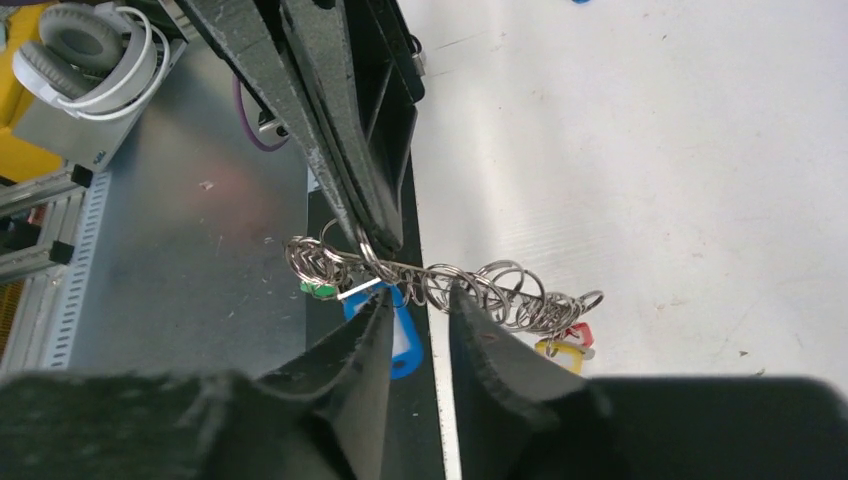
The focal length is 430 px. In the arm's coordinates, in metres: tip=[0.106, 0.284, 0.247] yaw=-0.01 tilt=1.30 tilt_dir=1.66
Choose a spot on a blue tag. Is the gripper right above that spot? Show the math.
Blue tag: pixel (413, 354)
Going straight down, the gripper lands at: (513, 371)
Offset right in the picture ≈ -0.006 m
Offset up in the picture ≈ -0.019 m, after correcting for the viewing angle (in raw pixels, the point is above the landing spot)
Picture right, in the arm's axes = (cos(yaw), sin(yaw)) = (cos(-0.01), sin(-0.01)) = (1.000, -0.010)
Picture up, in the arm's axes = (-sin(yaw), cos(yaw)) = (0.010, 1.000)
Move = offset right × picture right + offset up × picture up = -0.006 × (1.000, -0.010) + (-0.019) × (0.010, 1.000) = (-0.006, -0.019) m
Goal = tip + move = (0.106, 0.284) + (-0.006, -0.019) = (0.100, 0.265) m
Distance to move = √((-0.006)² + (-0.019)²) = 0.01992 m
Lined up (within 0.02 m)? 0.01992 < 0.02, so yes
